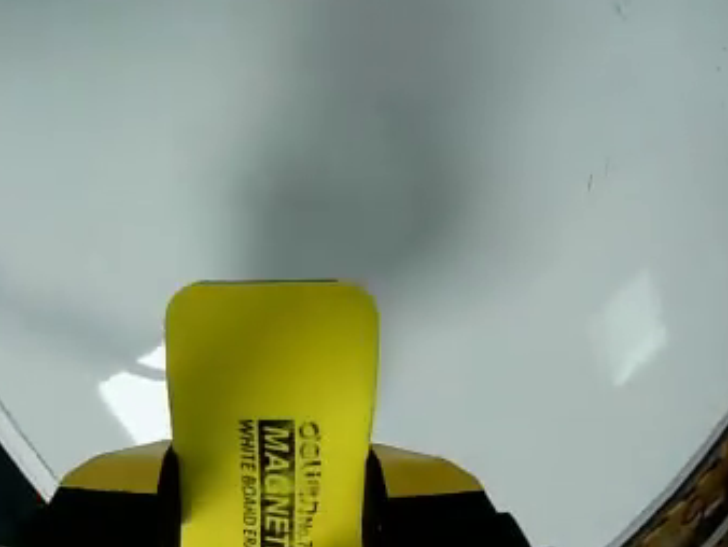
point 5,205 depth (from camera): 6.4 inches
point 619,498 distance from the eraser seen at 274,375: 11.9 inches
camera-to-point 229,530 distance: 3.5 inches
